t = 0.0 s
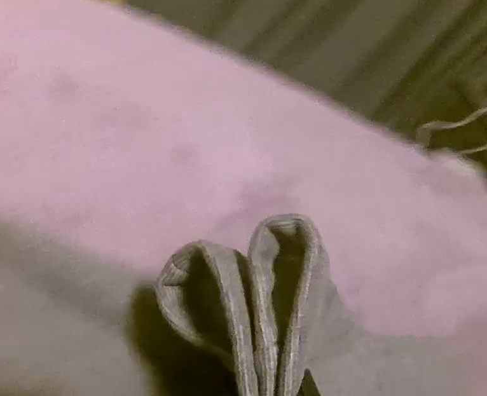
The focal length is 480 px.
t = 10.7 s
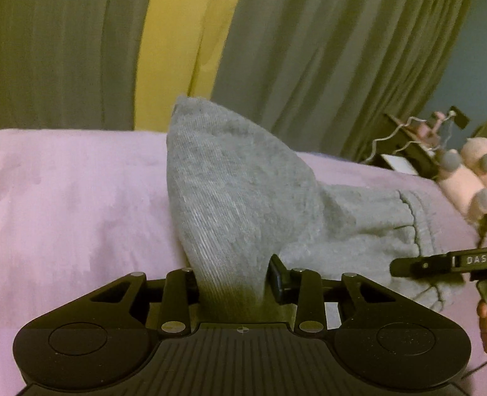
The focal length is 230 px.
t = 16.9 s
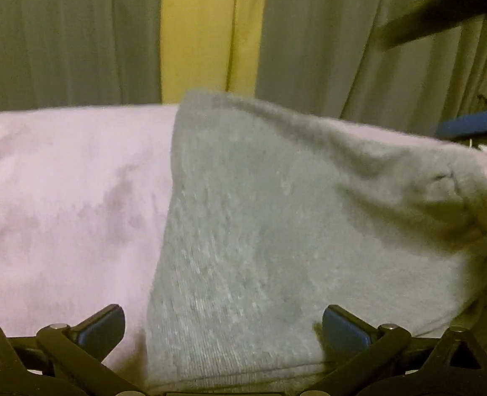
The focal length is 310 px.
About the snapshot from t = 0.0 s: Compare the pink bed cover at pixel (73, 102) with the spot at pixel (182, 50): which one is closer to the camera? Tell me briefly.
The pink bed cover at pixel (73, 102) is in front.
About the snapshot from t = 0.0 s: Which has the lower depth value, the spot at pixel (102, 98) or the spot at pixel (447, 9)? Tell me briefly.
the spot at pixel (102, 98)
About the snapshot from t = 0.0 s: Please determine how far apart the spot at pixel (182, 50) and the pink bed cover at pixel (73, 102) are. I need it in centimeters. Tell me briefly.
Approximately 15.3 cm.
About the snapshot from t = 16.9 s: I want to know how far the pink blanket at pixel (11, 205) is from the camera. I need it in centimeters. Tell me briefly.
About 25.3 cm from the camera.
